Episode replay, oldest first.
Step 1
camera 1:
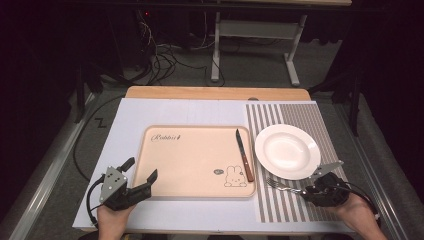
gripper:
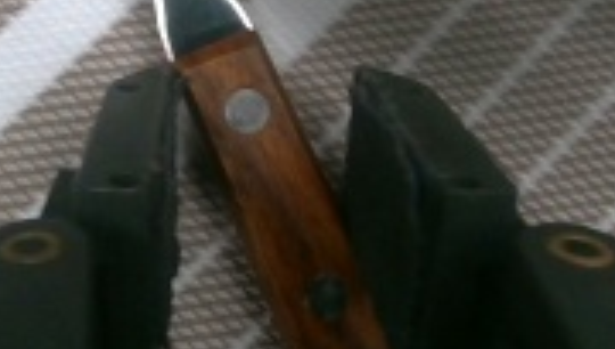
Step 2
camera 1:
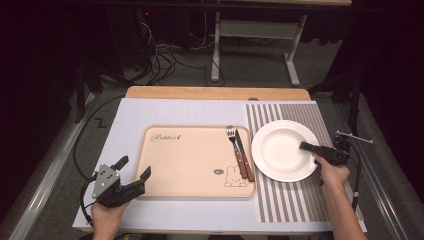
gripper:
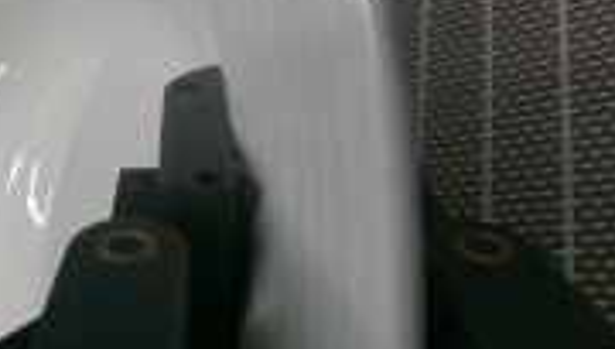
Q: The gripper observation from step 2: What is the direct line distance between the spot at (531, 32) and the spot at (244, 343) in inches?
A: 3.2
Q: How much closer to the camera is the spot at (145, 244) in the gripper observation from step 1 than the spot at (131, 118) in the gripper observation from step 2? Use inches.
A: 3.6
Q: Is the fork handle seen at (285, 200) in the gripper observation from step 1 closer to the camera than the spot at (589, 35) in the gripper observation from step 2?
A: yes
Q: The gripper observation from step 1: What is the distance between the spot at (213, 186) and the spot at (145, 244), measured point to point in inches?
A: 1.0
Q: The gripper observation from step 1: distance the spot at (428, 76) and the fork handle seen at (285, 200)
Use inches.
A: 1.4
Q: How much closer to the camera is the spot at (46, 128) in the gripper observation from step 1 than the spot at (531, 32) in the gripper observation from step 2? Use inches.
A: 1.0
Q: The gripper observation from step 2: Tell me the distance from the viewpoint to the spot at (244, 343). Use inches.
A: 3.2
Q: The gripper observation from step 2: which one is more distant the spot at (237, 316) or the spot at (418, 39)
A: spot at (418, 39)
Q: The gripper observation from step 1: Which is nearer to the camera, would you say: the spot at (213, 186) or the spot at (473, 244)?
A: spot at (473, 244)
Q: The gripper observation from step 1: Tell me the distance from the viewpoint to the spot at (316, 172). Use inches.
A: 3.7
